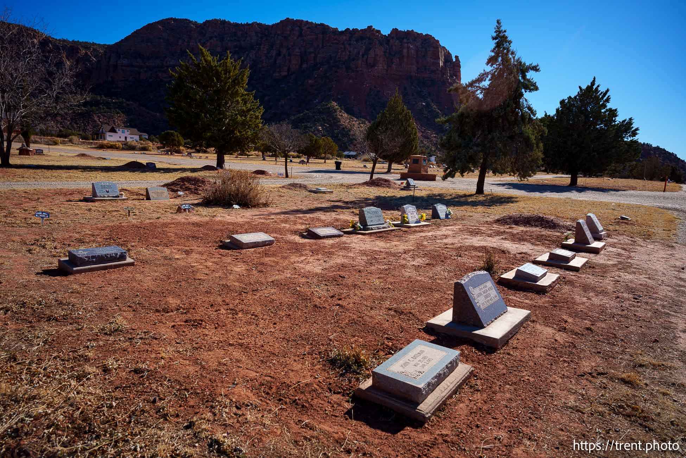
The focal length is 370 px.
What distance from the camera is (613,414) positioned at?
313 centimetres

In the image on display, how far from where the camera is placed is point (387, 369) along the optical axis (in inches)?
130

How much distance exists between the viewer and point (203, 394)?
3145 millimetres

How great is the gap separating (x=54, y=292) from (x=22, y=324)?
1057 mm

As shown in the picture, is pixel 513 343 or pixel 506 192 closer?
pixel 513 343

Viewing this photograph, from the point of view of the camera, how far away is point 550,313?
5348 mm

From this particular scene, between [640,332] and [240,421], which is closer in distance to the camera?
[240,421]

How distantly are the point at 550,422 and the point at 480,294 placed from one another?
1.81 m

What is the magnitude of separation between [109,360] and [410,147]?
1650 inches

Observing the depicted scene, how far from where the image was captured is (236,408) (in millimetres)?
2992

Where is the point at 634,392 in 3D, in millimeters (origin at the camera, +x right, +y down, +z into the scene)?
(2697, 1515, 3439)

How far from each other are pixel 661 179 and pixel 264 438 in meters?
67.1

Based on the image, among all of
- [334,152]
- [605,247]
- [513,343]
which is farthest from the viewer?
[334,152]

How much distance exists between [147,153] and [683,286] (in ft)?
201

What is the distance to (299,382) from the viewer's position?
345cm

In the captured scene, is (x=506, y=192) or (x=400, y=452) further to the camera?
(x=506, y=192)

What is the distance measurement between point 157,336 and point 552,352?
14.5ft

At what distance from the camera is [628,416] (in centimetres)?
310

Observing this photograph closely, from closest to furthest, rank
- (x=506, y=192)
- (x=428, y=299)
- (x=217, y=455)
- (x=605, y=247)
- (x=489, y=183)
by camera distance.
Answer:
(x=217, y=455) < (x=428, y=299) < (x=605, y=247) < (x=506, y=192) < (x=489, y=183)

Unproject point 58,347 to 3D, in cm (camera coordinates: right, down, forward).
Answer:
(-279, 116, 364)

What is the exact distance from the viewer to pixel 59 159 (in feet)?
100

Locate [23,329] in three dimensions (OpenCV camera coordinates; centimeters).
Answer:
(-339, 107, 395)

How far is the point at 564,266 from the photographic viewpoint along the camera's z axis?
302 inches
